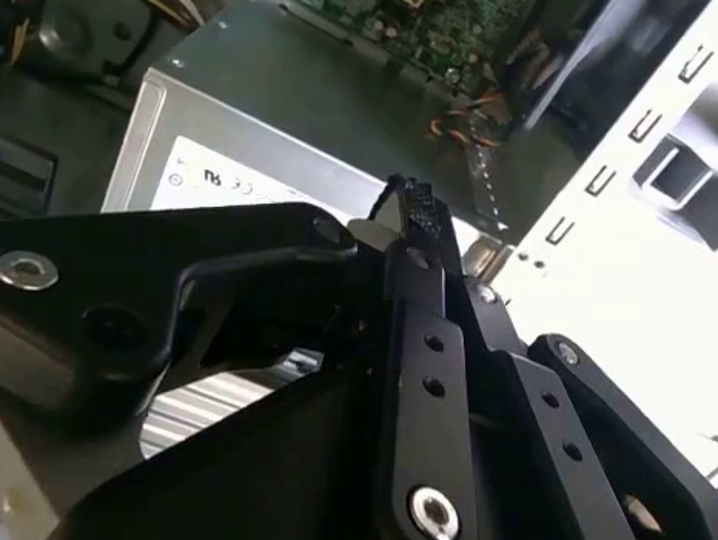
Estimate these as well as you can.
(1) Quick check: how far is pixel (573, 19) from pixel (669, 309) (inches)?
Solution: 11.5 inches
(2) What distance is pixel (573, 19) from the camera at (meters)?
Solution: 0.208 meters
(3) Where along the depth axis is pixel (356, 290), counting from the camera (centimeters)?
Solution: 11.2 centimeters
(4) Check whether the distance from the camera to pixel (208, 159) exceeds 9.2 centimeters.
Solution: yes
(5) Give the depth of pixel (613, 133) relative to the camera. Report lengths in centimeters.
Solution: 18.5 centimeters
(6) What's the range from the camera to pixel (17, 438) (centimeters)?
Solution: 6.6 centimeters
